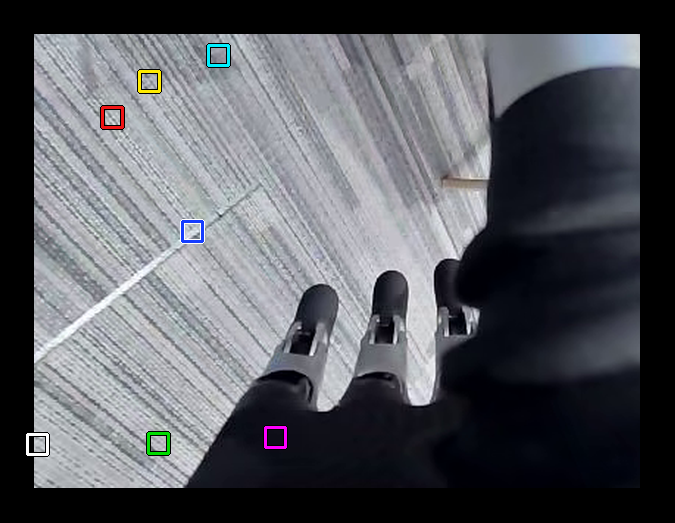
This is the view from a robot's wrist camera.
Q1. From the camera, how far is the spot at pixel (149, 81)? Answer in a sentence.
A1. It's 49.2 centimetres away.

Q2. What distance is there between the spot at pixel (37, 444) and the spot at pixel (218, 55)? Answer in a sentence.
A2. I'd say 44.3 centimetres.

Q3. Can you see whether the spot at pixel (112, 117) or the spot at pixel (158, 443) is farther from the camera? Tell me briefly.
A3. Probably the spot at pixel (158, 443).

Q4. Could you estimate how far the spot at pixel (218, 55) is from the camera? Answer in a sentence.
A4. The spot at pixel (218, 55) sits about 52.8 centimetres away.

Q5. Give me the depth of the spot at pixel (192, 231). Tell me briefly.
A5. Roughly 55.1 centimetres from the viewpoint.

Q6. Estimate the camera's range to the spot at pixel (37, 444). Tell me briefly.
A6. Around 50.1 centimetres.

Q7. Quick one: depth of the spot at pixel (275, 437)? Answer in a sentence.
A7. Its depth is about 8.8 centimetres.

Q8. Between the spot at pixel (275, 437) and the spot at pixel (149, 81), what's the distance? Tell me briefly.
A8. Best guess: 49.7 centimetres.

